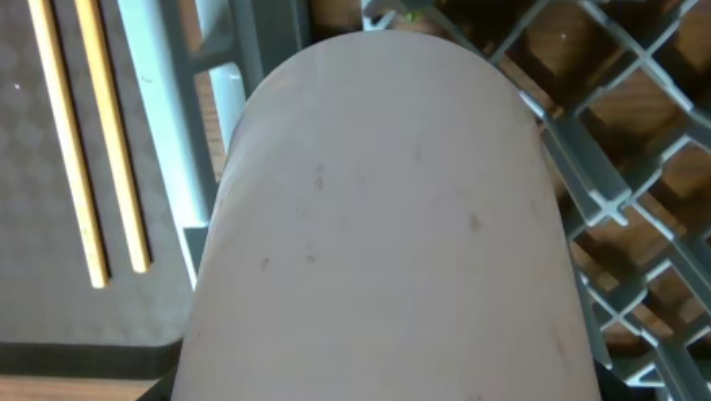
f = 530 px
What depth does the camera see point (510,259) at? 2.8 inches.
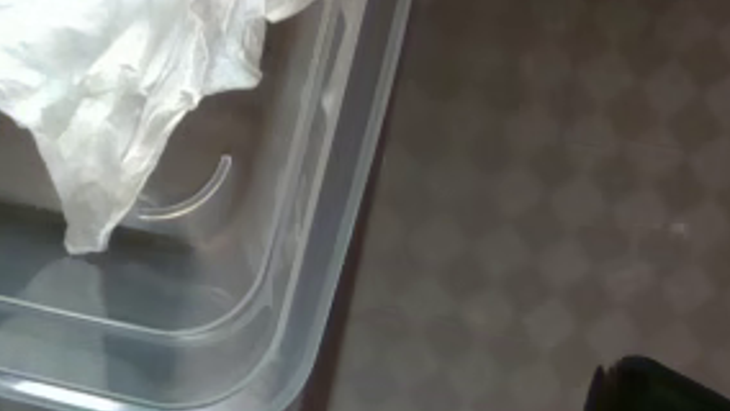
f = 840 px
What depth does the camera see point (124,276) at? 8.2 inches.
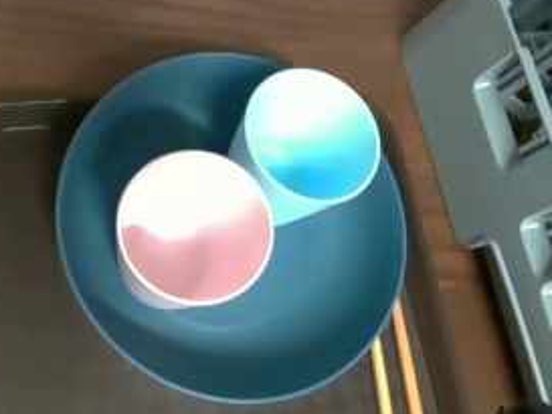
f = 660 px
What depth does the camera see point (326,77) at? 14.3 inches.
